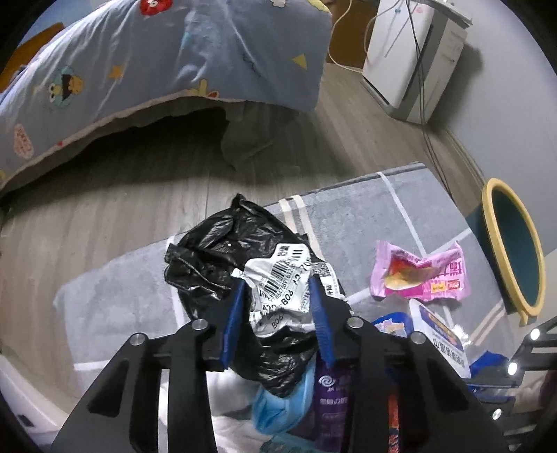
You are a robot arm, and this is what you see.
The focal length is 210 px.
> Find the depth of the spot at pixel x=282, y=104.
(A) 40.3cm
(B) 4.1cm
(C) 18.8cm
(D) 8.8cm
(A) 40.3cm
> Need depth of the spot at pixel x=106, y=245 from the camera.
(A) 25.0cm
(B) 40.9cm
(B) 40.9cm
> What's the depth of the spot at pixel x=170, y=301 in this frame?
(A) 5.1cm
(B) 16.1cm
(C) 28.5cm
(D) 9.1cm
(B) 16.1cm
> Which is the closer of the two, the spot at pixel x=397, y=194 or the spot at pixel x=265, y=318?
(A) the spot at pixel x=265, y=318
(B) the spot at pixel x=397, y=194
(A) the spot at pixel x=265, y=318
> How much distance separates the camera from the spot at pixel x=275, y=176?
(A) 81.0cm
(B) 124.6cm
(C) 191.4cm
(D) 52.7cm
(D) 52.7cm
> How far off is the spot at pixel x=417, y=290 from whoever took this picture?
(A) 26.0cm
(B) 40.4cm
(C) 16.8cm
(C) 16.8cm
